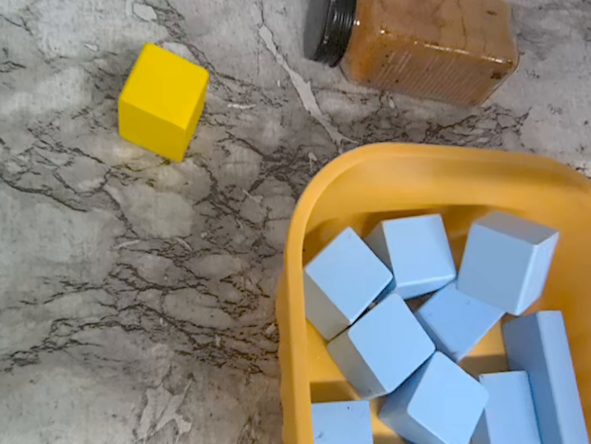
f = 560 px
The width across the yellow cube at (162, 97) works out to 32 millimeters.
